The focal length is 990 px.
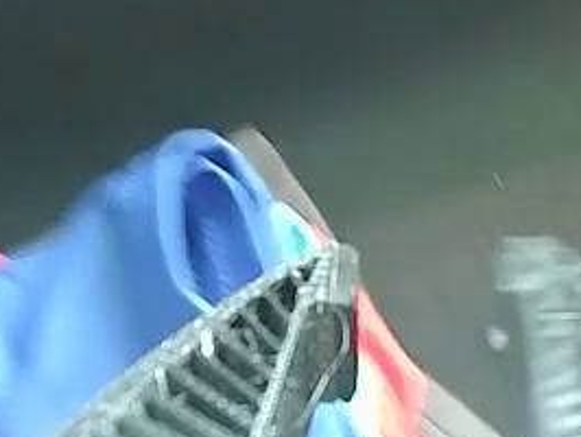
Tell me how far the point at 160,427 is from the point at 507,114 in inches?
10.48

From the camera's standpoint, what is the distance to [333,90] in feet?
1.127

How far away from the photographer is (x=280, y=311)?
0.397 ft

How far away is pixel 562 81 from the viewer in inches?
13.90

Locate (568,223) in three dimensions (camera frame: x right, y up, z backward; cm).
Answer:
(9.4, -0.2, -33.1)

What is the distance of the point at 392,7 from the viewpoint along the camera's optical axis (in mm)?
360

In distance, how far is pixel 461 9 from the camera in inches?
14.26

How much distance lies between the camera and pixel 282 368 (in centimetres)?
11.2

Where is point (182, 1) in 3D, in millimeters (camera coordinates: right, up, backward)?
(-39, 77, -353)

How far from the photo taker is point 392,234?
32.3 cm

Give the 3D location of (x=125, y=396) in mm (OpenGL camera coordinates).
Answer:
(-16, -17, -104)

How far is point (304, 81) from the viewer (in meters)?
0.344

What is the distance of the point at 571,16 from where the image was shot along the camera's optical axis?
0.365 metres
